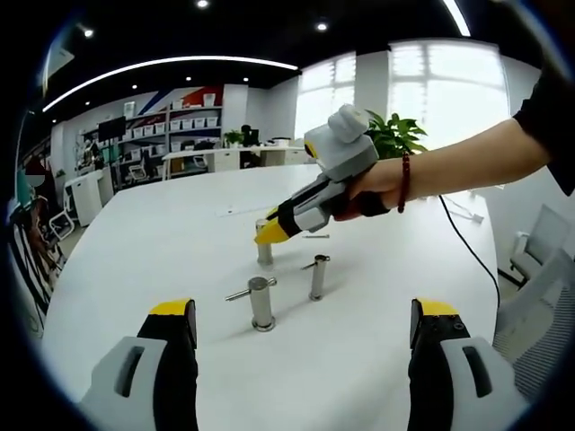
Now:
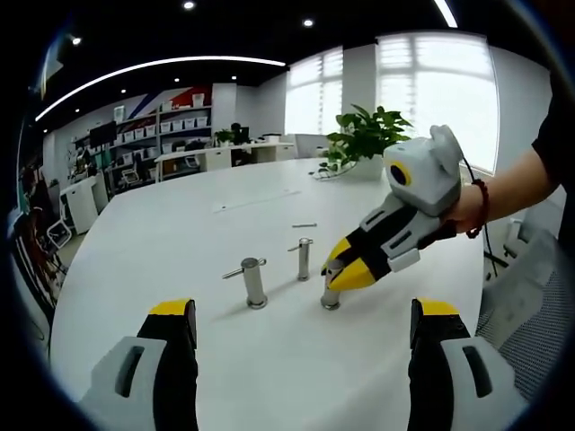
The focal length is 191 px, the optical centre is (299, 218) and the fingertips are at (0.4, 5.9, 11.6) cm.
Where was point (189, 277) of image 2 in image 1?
[191, 282]
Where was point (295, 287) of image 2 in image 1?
[306, 308]
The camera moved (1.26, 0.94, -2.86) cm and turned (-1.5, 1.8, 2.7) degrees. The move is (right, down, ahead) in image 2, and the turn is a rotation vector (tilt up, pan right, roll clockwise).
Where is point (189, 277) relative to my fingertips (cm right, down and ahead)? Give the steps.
Same point in image 1: (191, 282)
Lens distortion: too large to triangulate
Depth by eye ≈ 24.3 cm
Right of the camera ≈ -16.6 cm
Down from the camera ≈ 9.0 cm
Offset = (right, down, depth) - fingertips = (-16.6, 9.0, 24.3) - (0.4, 5.9, 11.6) = (-17.0, 3.1, 12.7) cm
Would the fingertips close on that exact spot? no
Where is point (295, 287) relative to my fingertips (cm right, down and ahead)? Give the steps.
Same point in image 1: (306, 308)
Lens distortion: too large to triangulate
Depth by eye ≈ 24.4 cm
Right of the camera ≈ -0.6 cm
Down from the camera ≈ 9.4 cm
Offset = (right, down, depth) - fingertips = (-0.6, 9.4, 24.4) - (0.4, 5.9, 11.6) = (-1.0, 3.5, 12.8) cm
Would the fingertips close on that exact spot? no
